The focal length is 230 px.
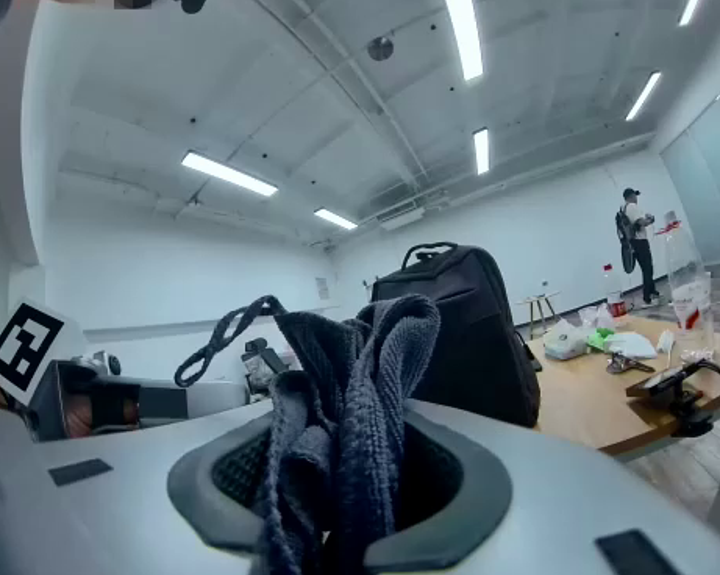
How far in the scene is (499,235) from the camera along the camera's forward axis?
4.365 meters

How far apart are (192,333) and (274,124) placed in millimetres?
2973

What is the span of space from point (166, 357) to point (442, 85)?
201.65 inches

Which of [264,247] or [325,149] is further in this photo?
[264,247]

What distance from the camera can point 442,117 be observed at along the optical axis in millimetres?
3147

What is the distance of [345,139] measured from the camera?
3065mm

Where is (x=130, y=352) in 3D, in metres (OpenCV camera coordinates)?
(-2.682, 0.796, 2.011)

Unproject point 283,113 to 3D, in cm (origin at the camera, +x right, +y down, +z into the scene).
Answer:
(-87.1, -205.7, 229.7)

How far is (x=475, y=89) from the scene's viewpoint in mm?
2652

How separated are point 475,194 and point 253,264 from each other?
448.1 centimetres

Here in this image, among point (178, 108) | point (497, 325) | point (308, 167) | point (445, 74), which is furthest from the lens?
point (308, 167)

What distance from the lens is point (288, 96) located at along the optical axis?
2.084 metres

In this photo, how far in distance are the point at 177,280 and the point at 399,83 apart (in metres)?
3.923

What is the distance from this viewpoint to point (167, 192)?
2.543 m

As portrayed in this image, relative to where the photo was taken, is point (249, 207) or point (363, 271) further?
point (363, 271)

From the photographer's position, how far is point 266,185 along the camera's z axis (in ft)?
8.508

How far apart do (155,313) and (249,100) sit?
2803 millimetres

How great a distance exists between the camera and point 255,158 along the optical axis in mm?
2799

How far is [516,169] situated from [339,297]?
4971 mm

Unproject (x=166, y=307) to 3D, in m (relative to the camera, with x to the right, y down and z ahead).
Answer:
(-2.544, 0.277, 2.536)

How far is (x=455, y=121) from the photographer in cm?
325.8

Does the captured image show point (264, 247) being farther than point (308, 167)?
Yes

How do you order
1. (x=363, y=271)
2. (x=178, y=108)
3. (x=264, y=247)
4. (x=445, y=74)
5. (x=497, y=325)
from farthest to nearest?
1. (x=363, y=271)
2. (x=264, y=247)
3. (x=445, y=74)
4. (x=178, y=108)
5. (x=497, y=325)
